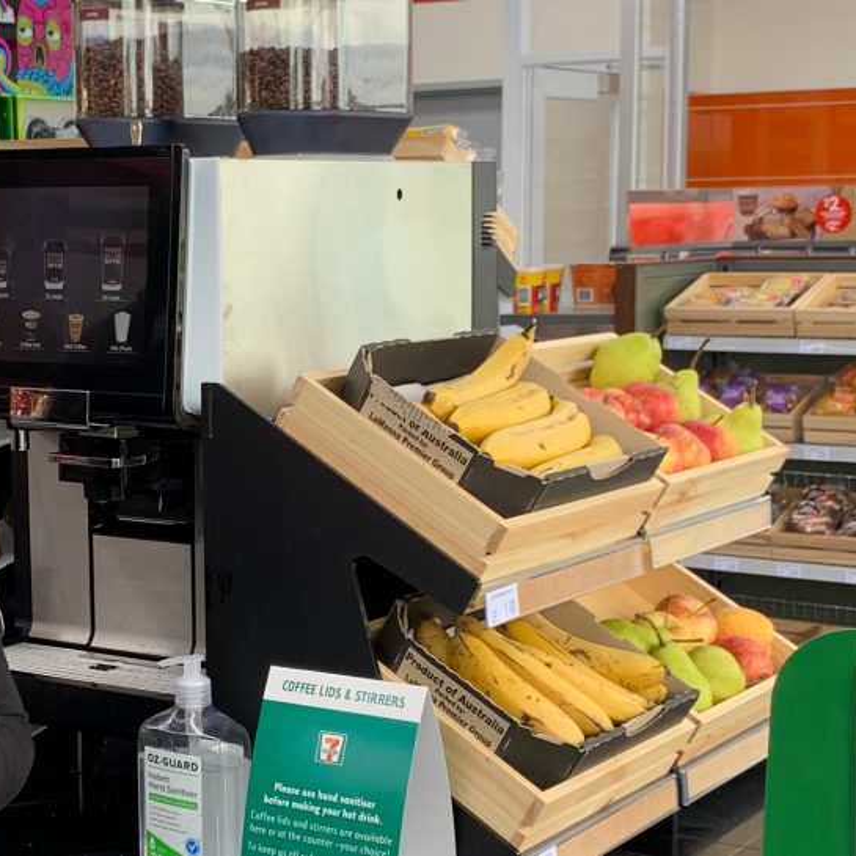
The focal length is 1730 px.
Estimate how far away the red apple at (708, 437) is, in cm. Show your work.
Edges: (678, 422), (738, 453)
Actual size: about 10.1 cm
Apparent size = sqrt((738 - 678)^2 + (453 - 422)^2) = 68 px
Depth = focal length * actual size / apparent size = 1730 * 10.1 / 68 = 257.0 cm
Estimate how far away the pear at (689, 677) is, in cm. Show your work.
Edges: (660, 645), (712, 705)
Actual size: about 11.9 cm
Apparent size = sqrt((712 - 660)^2 + (705 - 645)^2) = 79 px
Depth = focal length * actual size / apparent size = 1730 * 11.9 / 79 = 260.6 cm
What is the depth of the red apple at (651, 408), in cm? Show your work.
Edges: (623, 389), (682, 419)
Actual size: about 10.2 cm
Apparent size = sqrt((682 - 623)^2 + (419 - 389)^2) = 66 px
Depth = focal length * actual size / apparent size = 1730 * 10.2 / 66 = 267.4 cm
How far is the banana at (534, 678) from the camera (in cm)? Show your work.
Edges: (479, 628), (605, 730)
Actual size: about 21.9 cm
Apparent size = sqrt((605 - 479)^2 + (730 - 628)^2) = 162 px
Depth = focal length * actual size / apparent size = 1730 * 21.9 / 162 = 233.9 cm
